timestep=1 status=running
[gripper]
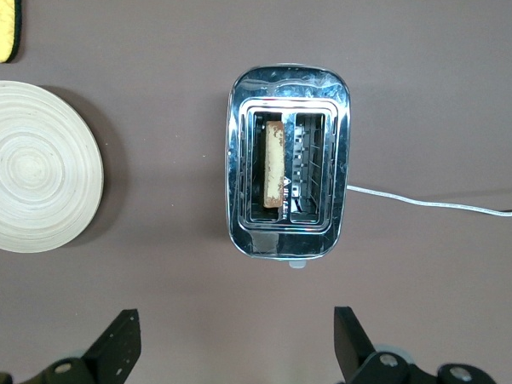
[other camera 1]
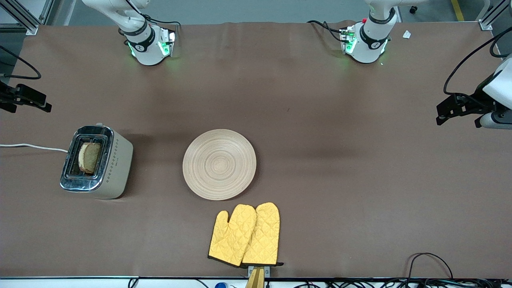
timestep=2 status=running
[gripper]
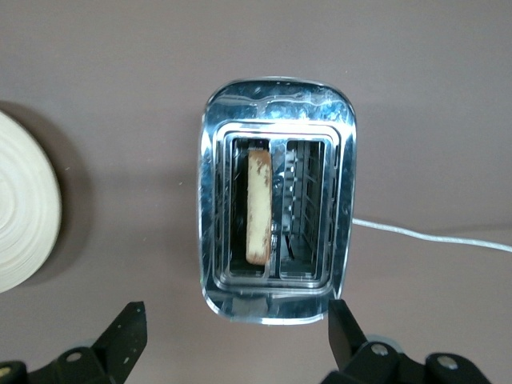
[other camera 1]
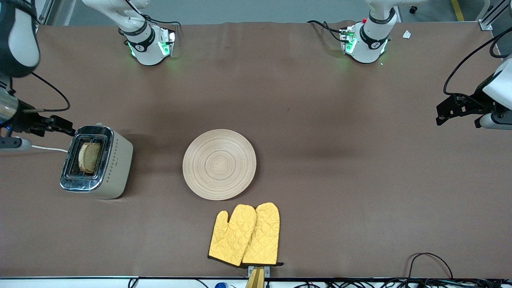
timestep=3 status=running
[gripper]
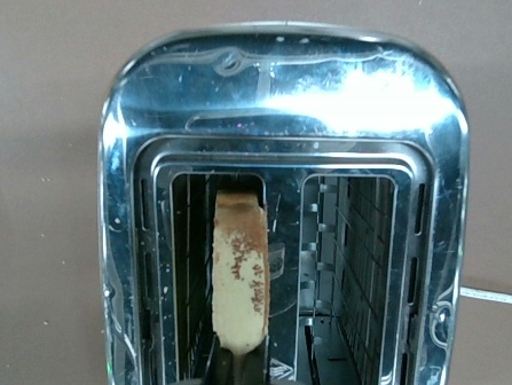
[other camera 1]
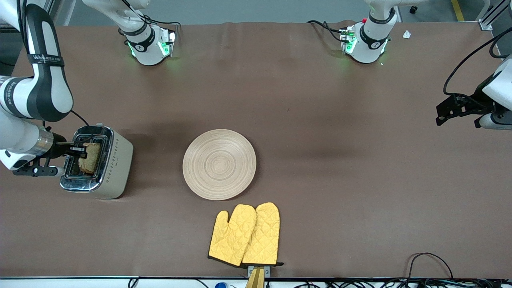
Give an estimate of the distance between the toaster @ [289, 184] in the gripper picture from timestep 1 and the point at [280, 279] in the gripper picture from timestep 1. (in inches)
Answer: Approx. 10.9 inches
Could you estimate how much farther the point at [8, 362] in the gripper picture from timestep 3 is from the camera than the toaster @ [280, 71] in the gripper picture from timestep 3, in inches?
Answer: Approx. 9.0 inches
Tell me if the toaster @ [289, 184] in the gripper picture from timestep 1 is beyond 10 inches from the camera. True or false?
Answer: True
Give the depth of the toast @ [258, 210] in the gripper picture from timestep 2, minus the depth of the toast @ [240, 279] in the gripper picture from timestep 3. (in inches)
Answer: 4.5 inches
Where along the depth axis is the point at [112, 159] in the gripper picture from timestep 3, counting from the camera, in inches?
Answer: Approx. 6.9 inches
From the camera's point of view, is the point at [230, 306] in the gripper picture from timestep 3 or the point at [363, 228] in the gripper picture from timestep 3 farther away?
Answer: The point at [363, 228] in the gripper picture from timestep 3
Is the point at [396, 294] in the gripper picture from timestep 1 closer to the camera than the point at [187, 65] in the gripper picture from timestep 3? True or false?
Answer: False
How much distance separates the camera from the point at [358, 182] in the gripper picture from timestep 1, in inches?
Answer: Approx. 23.3 inches
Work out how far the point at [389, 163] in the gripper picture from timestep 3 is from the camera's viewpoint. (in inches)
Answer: Approx. 6.8 inches
